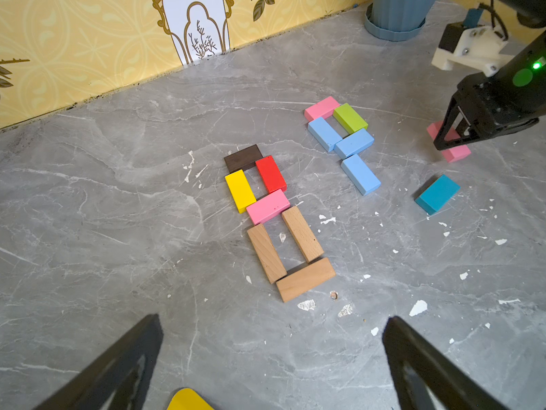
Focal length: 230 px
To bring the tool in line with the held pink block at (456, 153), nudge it right.
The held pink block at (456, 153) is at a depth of 33.7 cm.
